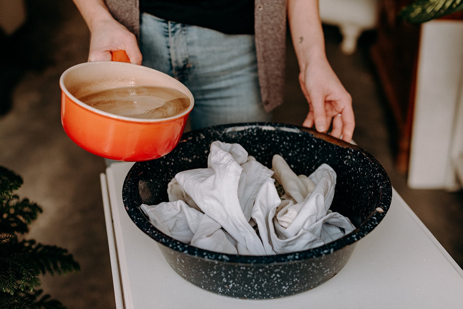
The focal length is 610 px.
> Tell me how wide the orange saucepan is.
0.178 meters.
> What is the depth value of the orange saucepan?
0.797 meters.
